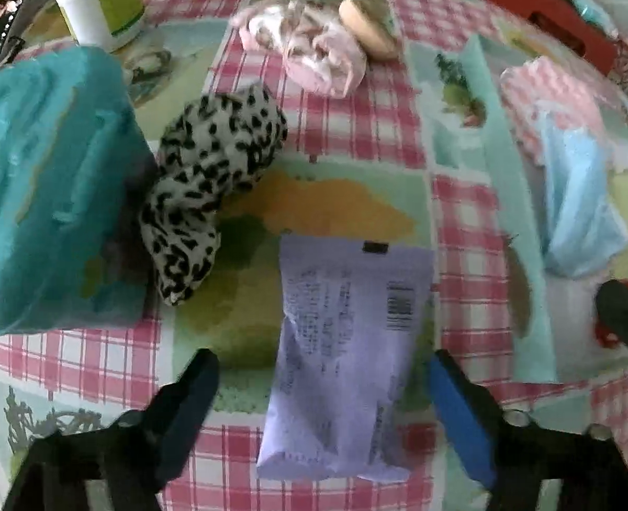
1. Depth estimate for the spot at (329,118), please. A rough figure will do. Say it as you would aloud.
one hundred sixty millimetres
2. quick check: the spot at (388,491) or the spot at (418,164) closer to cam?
the spot at (388,491)
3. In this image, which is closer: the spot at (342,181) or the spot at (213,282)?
the spot at (213,282)
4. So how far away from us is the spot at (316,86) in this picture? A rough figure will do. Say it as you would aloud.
one hundred forty-nine millimetres
